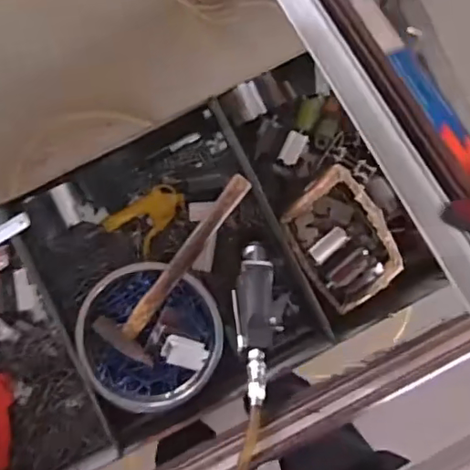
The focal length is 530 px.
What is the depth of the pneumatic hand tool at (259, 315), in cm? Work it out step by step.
Edge pixels: (246, 245), (263, 404)
True size parallel to the image plane ≈ 21.6 cm
Size in pixels = √((263 - 246)² + (404 - 245)²) = 160 px
Distance = focal length × true size / size in pixels = 530 × 21.6 / 160 = 71.5 cm
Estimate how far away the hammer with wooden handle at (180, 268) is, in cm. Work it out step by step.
Edge pixels: (238, 173), (132, 360)
True size parallel to the image plane ≈ 30.5 cm
Size in pixels = √((238 - 132)² + (360 - 173)²) = 215 px
Distance = focal length × true size / size in pixels = 530 × 30.5 / 215 = 75.2 cm
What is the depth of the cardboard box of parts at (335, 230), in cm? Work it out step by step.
Edge pixels: (306, 186), (380, 292)
True size parallel to the image plane ≈ 18.8 cm
Size in pixels = √((380 - 306)² + (292 - 186)²) = 129 px
Distance = focal length × true size / size in pixels = 530 × 18.8 / 129 = 77.2 cm
